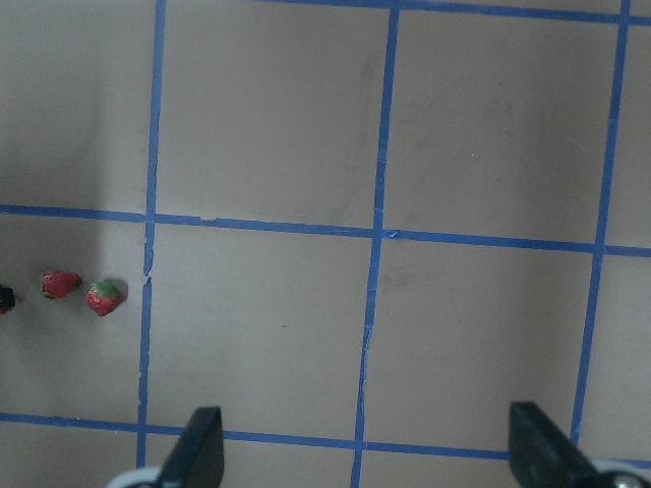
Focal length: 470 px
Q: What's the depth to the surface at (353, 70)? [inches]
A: 19.3 inches.
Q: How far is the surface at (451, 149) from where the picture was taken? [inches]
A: 19.5 inches.
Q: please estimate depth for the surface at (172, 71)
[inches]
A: 19.4 inches.
